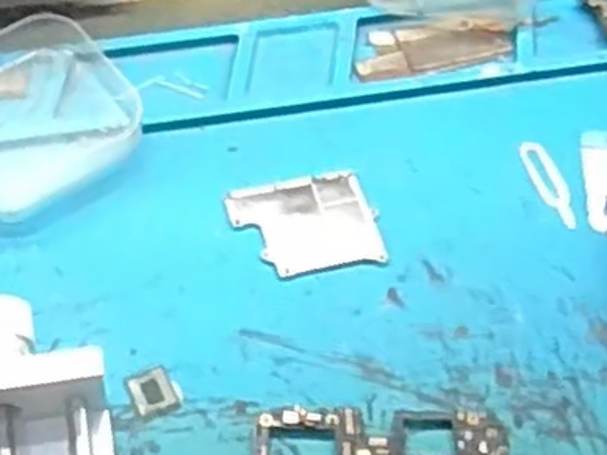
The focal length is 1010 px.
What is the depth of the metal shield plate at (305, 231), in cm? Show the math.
Edge pixels: (232, 226), (369, 204)
Physical size ≈ 4.4 cm
Size in pixels = √((369 - 232)² + (226 - 204)²) = 139 px
Distance = focal length × physical size / size in pixels = 1010 × 4.4 / 139 = 32.0 cm
